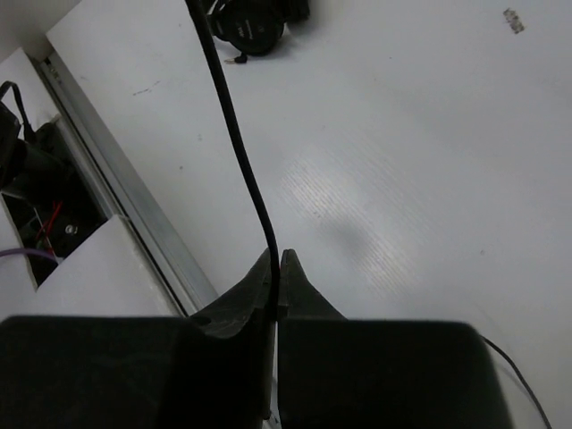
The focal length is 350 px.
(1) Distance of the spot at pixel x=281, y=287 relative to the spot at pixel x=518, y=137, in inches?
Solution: 11
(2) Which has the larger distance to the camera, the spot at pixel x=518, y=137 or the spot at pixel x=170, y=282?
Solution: spot at pixel x=170, y=282
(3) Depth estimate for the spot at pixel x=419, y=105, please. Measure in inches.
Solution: 13
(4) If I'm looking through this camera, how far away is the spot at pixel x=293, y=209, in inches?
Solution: 13
